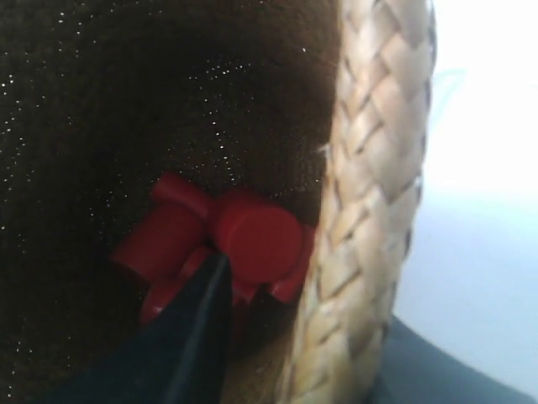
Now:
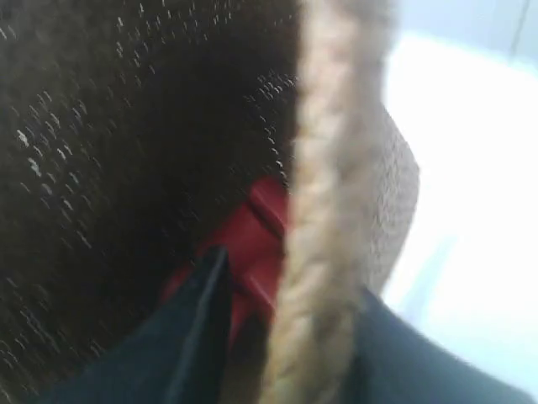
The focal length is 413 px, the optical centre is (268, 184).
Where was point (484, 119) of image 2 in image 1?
out of view
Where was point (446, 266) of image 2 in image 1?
[450, 99]
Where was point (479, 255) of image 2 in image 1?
[493, 80]
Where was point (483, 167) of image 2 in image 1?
out of view
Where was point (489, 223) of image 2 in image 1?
[508, 37]
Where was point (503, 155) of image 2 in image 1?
out of view
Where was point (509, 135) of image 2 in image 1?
out of view
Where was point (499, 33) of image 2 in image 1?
out of view
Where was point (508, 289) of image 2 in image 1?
[530, 120]
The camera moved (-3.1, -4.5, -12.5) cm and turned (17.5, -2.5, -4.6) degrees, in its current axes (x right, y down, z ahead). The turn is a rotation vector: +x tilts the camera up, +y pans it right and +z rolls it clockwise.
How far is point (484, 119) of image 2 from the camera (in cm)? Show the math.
Same point in image 1: out of view, so can't triangulate
Estimated depth ~ 63.6 cm
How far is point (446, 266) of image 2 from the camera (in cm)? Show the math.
Same point in image 1: (450, 99)
Lens distortion: small
With the camera's turn undone = (450, 99) rotated by (-17.5, 2.5, 4.6) degrees = (471, 242)
Shift in x = 471 - 446 = 25 px
Pixels from centre = 471 - 268 = 203 px
Depth = (focal length * move right - pixels from centre * move ahead) / shift = (413 * (-3.1) - 203 * (-12.5)) / 25 = (-1280.3 - (-2537.5)) / 25 = 1257.2 / 25 = 50.3 cm
